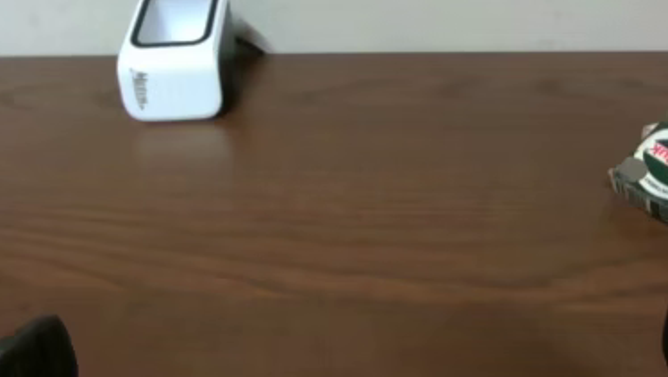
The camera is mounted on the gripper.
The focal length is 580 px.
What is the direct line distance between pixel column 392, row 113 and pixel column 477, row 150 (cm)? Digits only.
9.0
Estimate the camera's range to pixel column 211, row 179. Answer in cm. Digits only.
43.3
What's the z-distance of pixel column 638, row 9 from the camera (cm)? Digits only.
52.0
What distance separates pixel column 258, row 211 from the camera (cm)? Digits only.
39.7
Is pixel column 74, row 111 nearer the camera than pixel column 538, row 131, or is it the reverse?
pixel column 538, row 131
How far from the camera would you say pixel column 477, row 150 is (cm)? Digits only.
43.5
